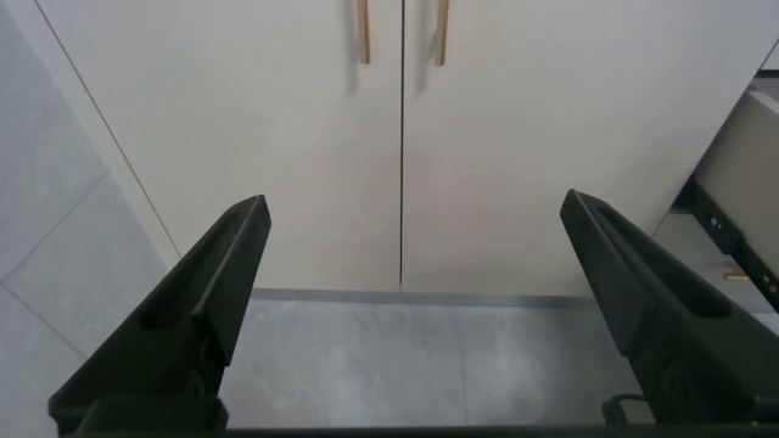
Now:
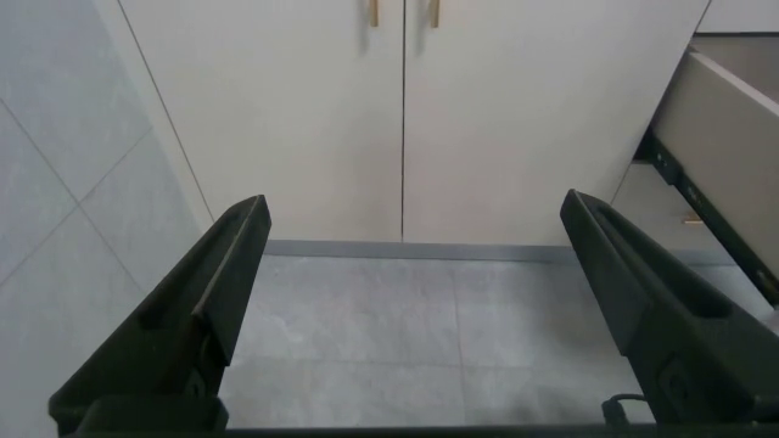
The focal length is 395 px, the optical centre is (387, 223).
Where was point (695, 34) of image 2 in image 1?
[759, 72]
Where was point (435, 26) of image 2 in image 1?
[440, 63]
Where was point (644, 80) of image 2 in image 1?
[692, 124]
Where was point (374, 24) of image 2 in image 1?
[365, 62]
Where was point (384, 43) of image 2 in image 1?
[377, 81]
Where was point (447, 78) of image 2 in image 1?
[454, 121]
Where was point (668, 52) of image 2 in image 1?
[725, 93]
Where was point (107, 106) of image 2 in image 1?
[40, 158]
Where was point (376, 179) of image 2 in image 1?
[370, 228]
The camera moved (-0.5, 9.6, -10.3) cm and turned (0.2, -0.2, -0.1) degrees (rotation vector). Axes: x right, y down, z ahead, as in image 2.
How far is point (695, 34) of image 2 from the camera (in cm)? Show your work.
Same point in image 1: (759, 72)
Lens distortion: too large to triangulate
Depth by eye ≈ 55.0 cm
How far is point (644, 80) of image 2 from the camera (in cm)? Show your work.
Same point in image 1: (692, 124)
Lens distortion: small
Corrected for the turn = (692, 124) rotated by (-0.2, 0.2, 0.1) degrees = (694, 126)
Disparity in x = 694 - 644 = 50 px
Pixels from centre = 694 - 387 = 307 px
Depth = (focal length * move right - pixels from centre * move ahead) / disparity = (395 * (-0.5) - 307 * (-10.3)) / 50 = (-197.5 - (-3162.1)) / 50 = 2964.6 / 50 = 59.3 cm
